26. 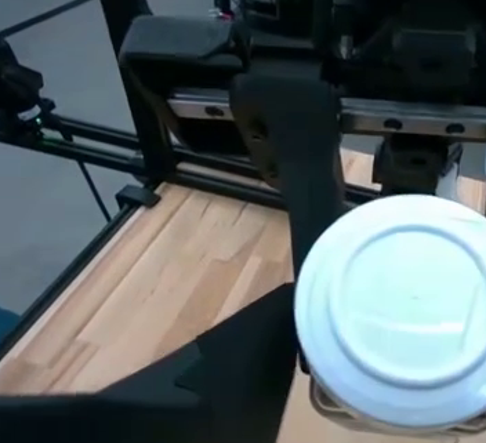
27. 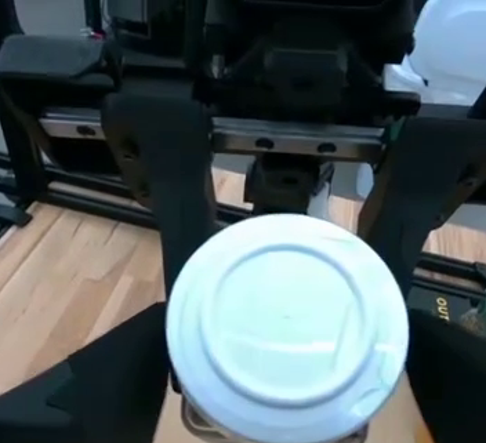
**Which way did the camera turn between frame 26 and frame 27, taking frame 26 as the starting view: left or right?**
right

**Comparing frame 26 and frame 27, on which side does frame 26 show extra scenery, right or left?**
left

